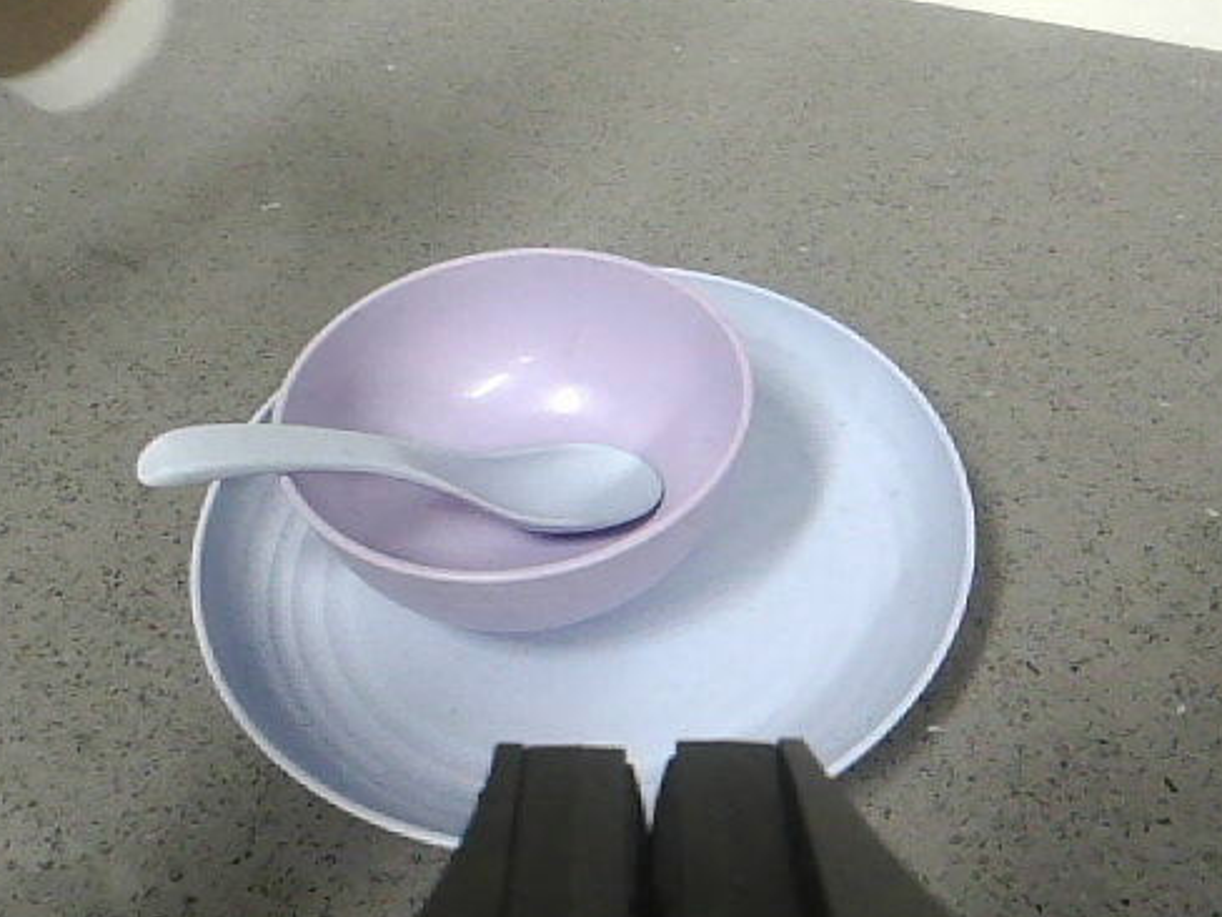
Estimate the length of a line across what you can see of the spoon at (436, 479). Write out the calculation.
Actual span: about 14.9 cm
Edge pixels: (138, 460), (663, 494)
Span in pixels = sqrt((663 - 138)^2 + (494 - 460)^2) = 526 px
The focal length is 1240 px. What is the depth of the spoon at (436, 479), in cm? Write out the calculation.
Distance = focal length * actual span / span in pixels = 1240 * 14.9 / 526 = 35.1 cm
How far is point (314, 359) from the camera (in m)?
0.363
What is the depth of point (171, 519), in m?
0.402
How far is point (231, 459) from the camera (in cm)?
31.8
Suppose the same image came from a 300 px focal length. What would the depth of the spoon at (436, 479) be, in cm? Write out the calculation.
Distance = focal length * actual span / span in pixels = 300 * 14.9 / 526 = 8.5 cm
